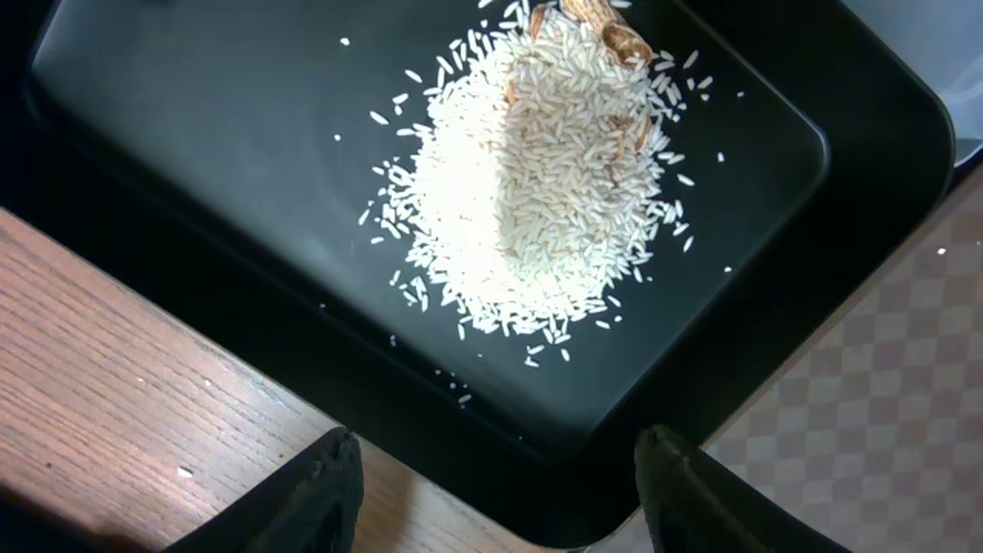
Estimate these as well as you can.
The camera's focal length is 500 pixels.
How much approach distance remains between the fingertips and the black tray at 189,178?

Approx. 0.109 m.

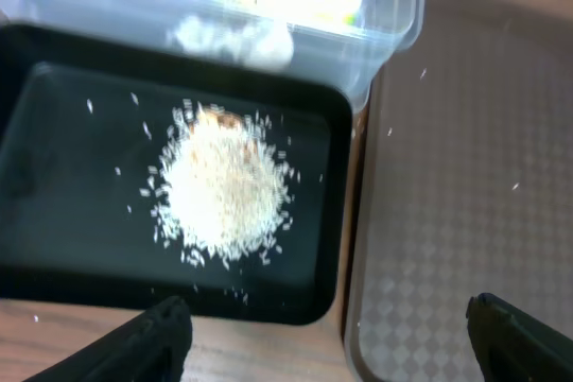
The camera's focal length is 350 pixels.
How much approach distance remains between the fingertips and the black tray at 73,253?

Approx. 0.133 m.

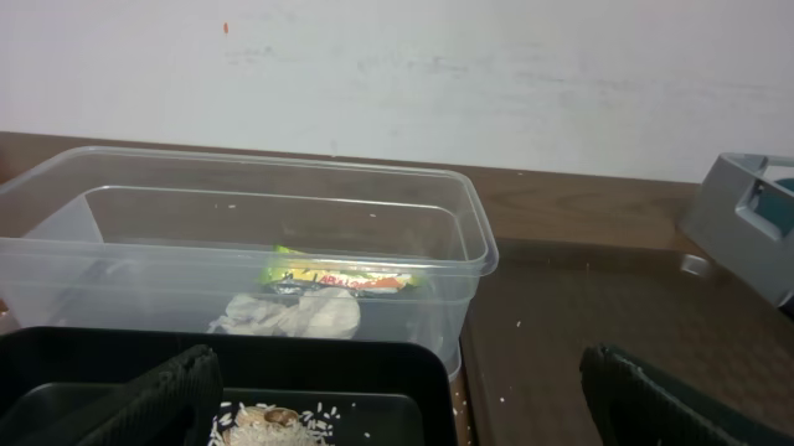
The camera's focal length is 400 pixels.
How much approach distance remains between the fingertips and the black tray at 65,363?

Approx. 0.115 m.

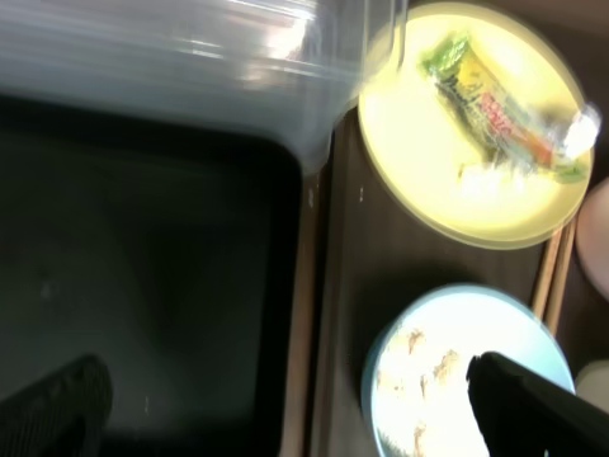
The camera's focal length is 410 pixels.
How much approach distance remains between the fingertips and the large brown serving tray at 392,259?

Approx. 0.167 m.

